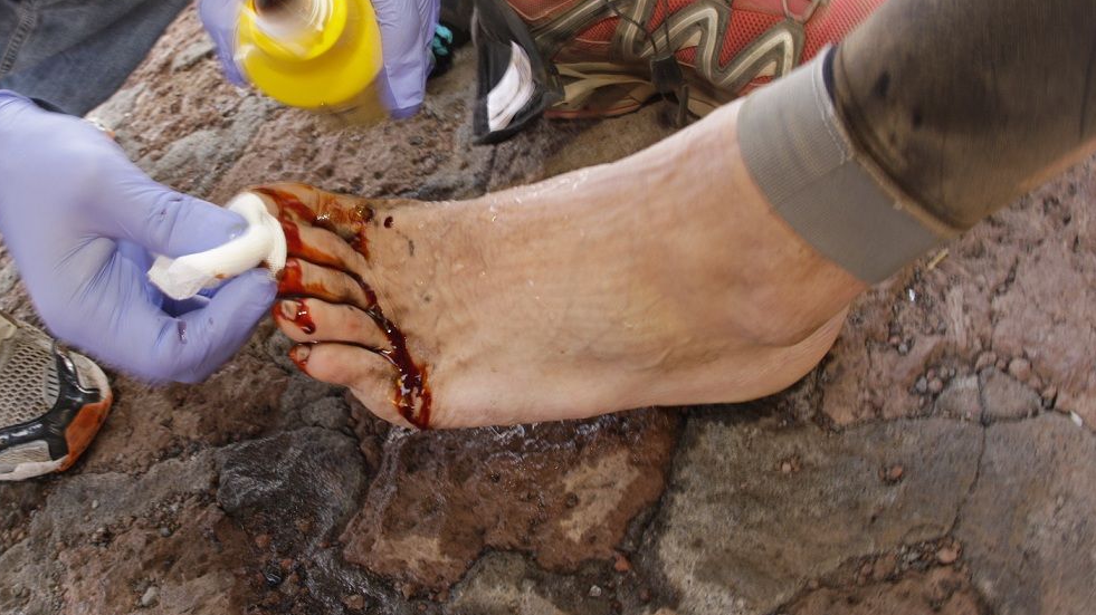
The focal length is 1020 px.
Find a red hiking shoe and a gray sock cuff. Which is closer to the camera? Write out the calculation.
Red hiking shoe: pixel (634, 10), depth ≈ 58.0 cm
Gray sock cuff: pixel (830, 181), depth ≈ 38.3 cm
Depths: 38.3 < 58.0
Closer to the camera: gray sock cuff
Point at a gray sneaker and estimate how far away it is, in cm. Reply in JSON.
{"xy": [15, 399], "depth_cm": 55.6}
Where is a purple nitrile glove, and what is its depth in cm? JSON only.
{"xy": [103, 242], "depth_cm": 48.7}
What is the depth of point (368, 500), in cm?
51.0
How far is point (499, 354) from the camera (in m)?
0.502
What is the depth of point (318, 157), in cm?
67.5
